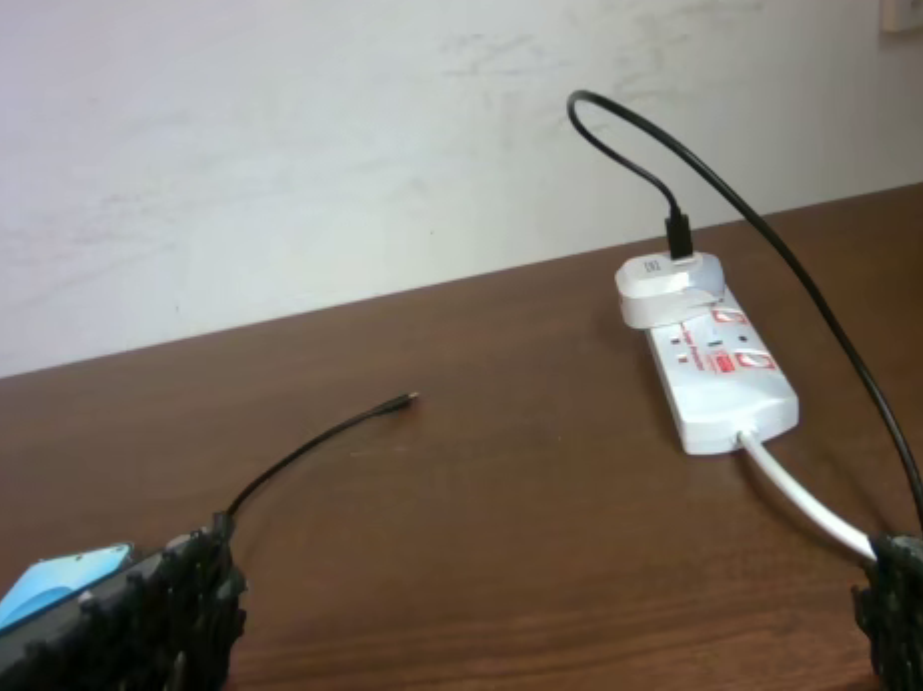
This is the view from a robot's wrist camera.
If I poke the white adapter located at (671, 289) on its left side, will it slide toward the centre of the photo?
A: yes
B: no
B

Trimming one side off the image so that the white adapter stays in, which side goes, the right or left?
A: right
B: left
B

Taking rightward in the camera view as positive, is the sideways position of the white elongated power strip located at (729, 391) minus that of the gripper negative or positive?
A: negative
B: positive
B

